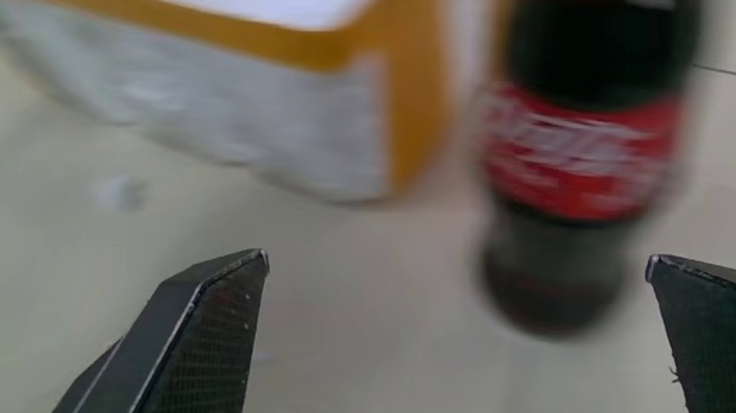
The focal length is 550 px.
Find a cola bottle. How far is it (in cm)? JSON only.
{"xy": [583, 115], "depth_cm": 13.1}
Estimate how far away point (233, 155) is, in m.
0.261
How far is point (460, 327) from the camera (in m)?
0.214
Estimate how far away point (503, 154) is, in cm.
14.9
